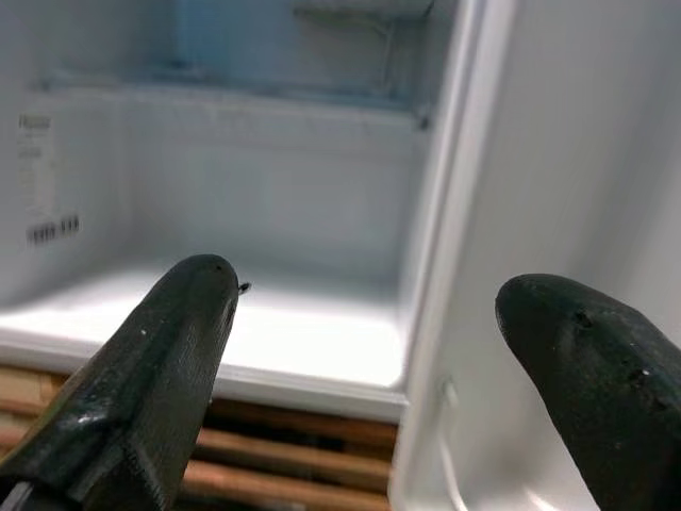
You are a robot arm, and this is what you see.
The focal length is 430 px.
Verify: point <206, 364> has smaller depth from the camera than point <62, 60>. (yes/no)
yes
